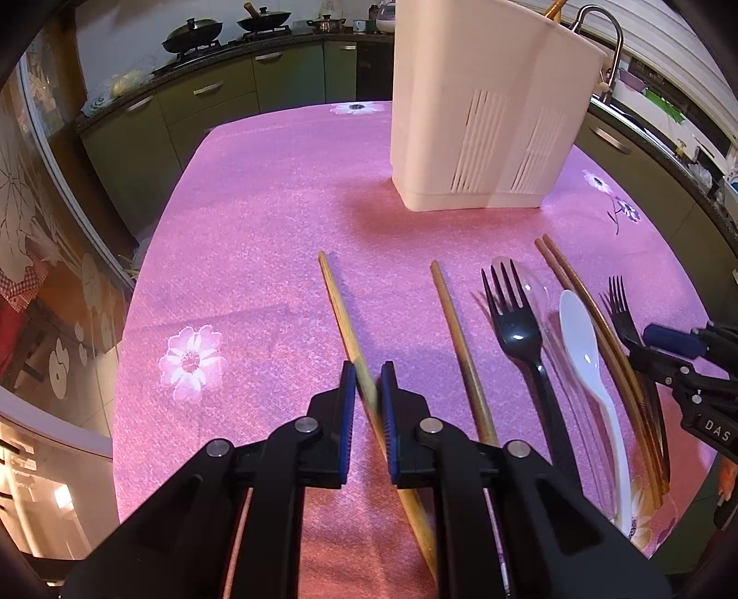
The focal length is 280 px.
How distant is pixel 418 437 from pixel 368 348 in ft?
0.216

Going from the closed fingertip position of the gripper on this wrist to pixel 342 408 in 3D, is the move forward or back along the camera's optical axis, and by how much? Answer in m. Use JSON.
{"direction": "back", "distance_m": 0.039}

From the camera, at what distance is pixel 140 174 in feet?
3.042

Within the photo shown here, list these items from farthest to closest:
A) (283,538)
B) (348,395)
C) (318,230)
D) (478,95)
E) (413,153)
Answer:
1. (318,230)
2. (413,153)
3. (478,95)
4. (348,395)
5. (283,538)

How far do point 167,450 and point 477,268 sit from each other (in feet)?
0.674

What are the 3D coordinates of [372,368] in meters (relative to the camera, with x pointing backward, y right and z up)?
(-0.133, 0.003, -0.032)

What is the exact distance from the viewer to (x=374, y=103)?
13.61 inches

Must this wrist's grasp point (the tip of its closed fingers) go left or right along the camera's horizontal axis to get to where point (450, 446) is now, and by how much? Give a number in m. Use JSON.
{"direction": "right", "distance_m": 0.024}

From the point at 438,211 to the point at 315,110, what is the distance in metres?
0.267

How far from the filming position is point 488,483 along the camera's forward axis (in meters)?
0.064

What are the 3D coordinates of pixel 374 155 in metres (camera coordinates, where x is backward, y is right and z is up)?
(-0.245, 0.007, 0.139)

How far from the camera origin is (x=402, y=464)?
0.225 feet

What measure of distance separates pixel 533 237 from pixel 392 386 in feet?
0.555

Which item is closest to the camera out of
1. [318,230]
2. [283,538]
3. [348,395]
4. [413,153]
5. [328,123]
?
[283,538]

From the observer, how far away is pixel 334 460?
69 mm

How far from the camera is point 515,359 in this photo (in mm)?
135

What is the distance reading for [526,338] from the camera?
134mm

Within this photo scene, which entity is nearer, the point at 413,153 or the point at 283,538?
the point at 283,538

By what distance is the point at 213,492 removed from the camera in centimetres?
5.0

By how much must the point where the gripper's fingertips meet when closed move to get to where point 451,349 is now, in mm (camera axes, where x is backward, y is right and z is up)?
(-8, 43, 10)

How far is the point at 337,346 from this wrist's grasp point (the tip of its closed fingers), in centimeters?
2.1

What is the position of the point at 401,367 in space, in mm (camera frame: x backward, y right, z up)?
(-134, 16, -31)

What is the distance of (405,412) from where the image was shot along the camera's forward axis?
90 mm

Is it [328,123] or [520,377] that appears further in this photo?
[328,123]

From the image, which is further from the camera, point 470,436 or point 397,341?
point 397,341

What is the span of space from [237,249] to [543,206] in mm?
258

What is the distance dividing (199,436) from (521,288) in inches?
7.40
